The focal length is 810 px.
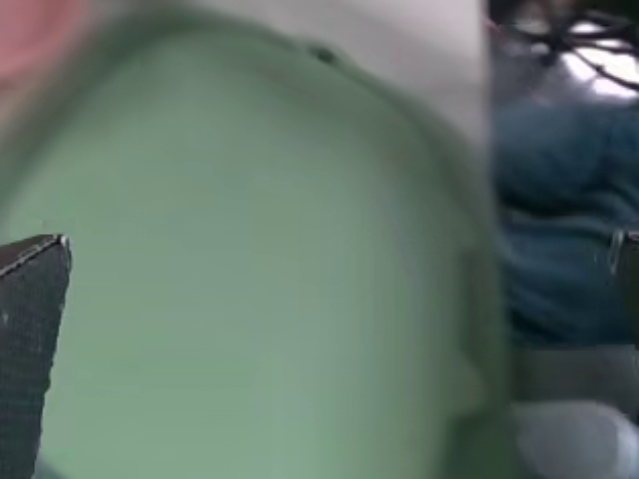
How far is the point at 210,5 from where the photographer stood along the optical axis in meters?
0.433

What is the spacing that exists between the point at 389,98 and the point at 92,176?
20.0 cm

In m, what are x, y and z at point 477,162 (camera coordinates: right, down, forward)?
(0.082, -0.041, 0.426)

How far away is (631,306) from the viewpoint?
10.3 centimetres

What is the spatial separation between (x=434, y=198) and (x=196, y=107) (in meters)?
0.119

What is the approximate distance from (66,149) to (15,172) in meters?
0.024

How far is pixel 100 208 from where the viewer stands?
0.894ft

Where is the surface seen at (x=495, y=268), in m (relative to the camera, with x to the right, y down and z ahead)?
(0.078, 0.012, 0.365)

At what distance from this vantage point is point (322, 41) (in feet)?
1.489

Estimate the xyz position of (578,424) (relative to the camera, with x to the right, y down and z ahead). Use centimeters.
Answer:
(15.7, 11.2, 50.4)

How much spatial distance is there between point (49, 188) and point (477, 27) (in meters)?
0.404

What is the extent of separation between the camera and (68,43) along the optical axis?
1.103 feet

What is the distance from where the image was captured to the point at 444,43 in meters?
0.530

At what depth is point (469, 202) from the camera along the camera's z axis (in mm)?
393

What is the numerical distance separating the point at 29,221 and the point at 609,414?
14.49 inches

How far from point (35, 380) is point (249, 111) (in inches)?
11.01

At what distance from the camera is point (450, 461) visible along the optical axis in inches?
10.27

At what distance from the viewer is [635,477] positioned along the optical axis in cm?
44.5
